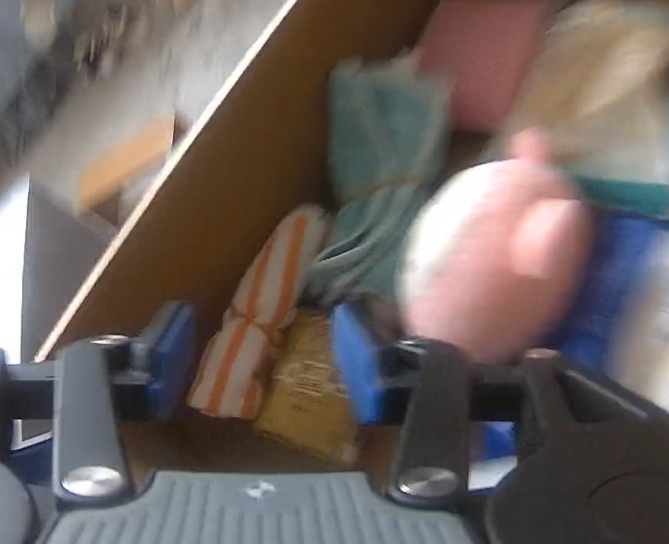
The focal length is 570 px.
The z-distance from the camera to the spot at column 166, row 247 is 34 centimetres.
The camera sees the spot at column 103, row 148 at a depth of 183 centimetres.
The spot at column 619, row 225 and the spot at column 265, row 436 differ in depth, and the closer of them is the spot at column 619, row 225.
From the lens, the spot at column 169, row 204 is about 33 centimetres away.
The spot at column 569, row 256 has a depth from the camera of 23 centimetres.
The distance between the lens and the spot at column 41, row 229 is 90 centimetres.
